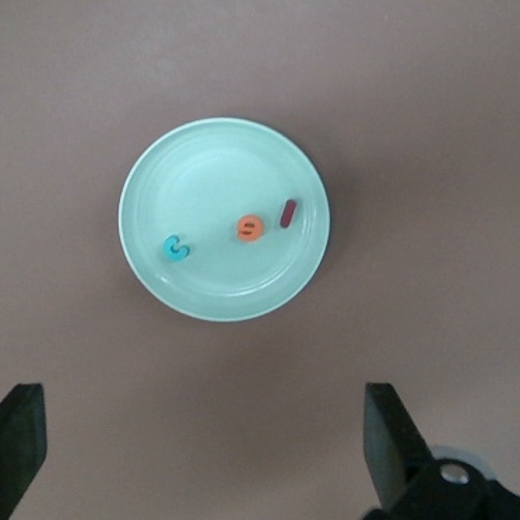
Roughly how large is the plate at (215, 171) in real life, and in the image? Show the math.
Real span ~ 19.7 cm
Edge pixels: (119, 219), (329, 219)
Span in pixels = 329 - 119 = 210 px
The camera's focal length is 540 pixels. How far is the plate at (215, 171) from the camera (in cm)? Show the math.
Depth = focal length * real span / span in pixels = 540 * 19.7 / 210 = 50.7 cm
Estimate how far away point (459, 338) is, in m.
0.56
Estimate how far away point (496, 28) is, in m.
0.50
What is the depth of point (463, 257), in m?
0.54
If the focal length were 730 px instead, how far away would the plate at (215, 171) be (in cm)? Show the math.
Depth = focal length * real span / span in pixels = 730 * 19.7 / 210 = 68.5 cm
